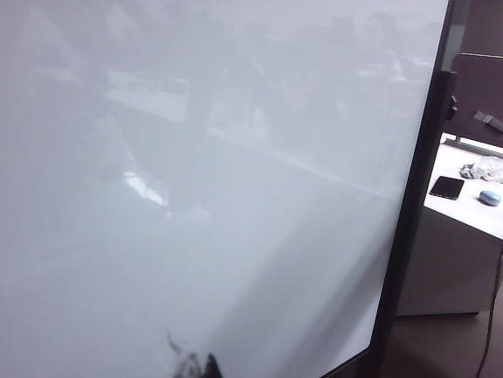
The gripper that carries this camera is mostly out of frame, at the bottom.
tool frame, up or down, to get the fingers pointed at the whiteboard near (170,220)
down
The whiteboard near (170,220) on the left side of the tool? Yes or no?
yes
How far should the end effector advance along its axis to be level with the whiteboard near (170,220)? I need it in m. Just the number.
0.241
